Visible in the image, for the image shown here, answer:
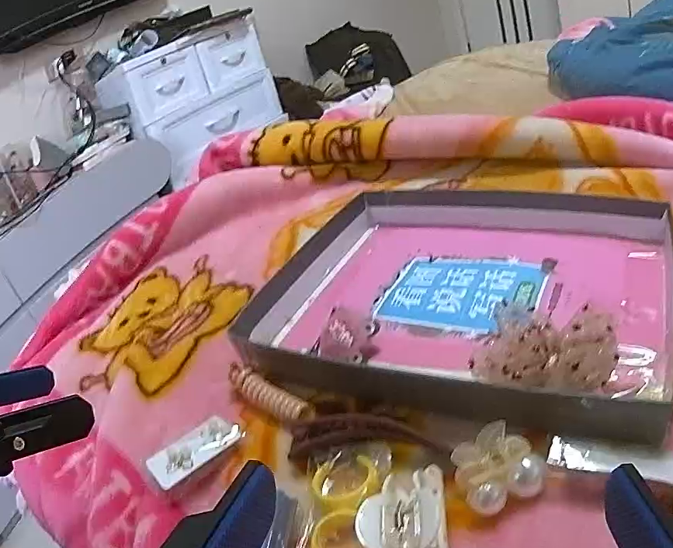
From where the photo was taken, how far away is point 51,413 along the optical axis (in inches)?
6.71

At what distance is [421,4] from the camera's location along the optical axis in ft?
9.743

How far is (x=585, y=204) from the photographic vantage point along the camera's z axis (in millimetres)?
379

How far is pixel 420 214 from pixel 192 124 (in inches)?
50.05

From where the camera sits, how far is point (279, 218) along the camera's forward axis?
0.599 m

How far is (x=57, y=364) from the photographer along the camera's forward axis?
18.79 inches

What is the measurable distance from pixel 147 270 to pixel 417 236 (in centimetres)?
35.7

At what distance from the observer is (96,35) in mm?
1432

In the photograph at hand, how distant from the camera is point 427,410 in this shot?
0.922 feet

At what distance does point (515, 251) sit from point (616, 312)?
0.391 ft

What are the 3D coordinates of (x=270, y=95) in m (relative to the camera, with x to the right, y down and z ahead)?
(-0.275, -0.683, 1.735)

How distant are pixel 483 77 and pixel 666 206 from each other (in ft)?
2.901

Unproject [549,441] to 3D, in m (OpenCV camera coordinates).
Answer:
(0.117, 0.092, 0.233)

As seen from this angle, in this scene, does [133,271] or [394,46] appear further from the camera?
[394,46]

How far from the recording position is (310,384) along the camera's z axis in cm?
32.8

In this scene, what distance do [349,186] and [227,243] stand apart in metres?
0.172

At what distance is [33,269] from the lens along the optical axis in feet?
3.613

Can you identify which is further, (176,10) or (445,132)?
(176,10)

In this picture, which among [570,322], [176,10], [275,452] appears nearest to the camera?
[570,322]

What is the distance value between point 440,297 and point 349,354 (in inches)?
3.60

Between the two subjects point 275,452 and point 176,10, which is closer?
point 275,452

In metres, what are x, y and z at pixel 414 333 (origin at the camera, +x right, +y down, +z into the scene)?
(0.057, 0.043, 0.344)

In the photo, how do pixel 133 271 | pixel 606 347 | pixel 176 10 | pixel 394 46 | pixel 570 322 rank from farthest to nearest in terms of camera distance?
pixel 394 46
pixel 176 10
pixel 133 271
pixel 570 322
pixel 606 347
